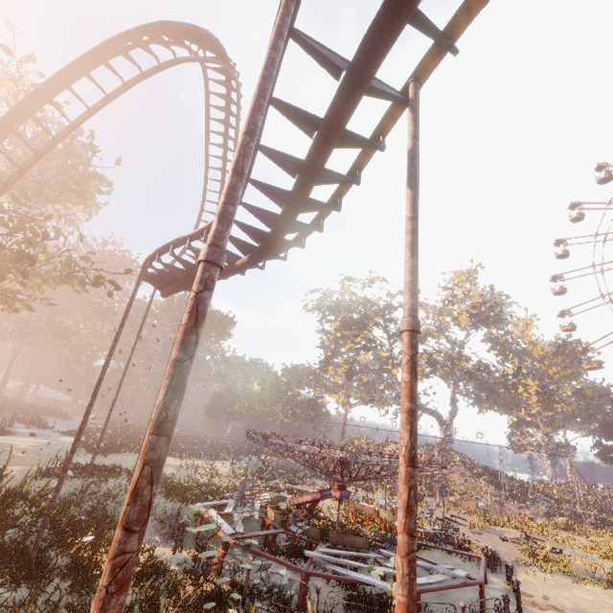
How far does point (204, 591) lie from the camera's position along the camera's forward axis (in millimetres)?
8828

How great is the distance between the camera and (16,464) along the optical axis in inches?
638

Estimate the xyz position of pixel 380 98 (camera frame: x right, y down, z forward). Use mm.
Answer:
(1069, -3000, 4414)

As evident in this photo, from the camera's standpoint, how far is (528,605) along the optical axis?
10.9 m

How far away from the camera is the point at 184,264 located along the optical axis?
32.6 ft

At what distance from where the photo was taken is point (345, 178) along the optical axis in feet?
19.6

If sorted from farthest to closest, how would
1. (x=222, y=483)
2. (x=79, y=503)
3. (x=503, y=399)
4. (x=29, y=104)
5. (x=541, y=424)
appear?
(x=541, y=424)
(x=503, y=399)
(x=222, y=483)
(x=79, y=503)
(x=29, y=104)

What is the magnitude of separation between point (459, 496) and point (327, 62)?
137 ft

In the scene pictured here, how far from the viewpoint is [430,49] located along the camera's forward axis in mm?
4348

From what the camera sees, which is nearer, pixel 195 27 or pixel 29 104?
pixel 29 104

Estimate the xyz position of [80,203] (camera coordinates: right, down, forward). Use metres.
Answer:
(-14.36, -6.56, 19.52)

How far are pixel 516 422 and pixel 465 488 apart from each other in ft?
120

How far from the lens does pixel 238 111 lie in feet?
64.4

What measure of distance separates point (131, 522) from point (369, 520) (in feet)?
63.5

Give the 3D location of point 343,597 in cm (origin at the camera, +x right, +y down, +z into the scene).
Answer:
(121, 957, 1009)

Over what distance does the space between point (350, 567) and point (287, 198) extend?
14.1 meters

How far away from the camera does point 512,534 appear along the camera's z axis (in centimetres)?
2100

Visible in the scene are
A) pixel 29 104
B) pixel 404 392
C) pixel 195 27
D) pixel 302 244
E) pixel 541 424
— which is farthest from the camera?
pixel 541 424

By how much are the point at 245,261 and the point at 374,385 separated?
60.7 m

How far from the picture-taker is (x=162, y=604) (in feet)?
21.5

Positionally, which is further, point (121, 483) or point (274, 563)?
point (121, 483)

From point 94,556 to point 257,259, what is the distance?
36.3 feet
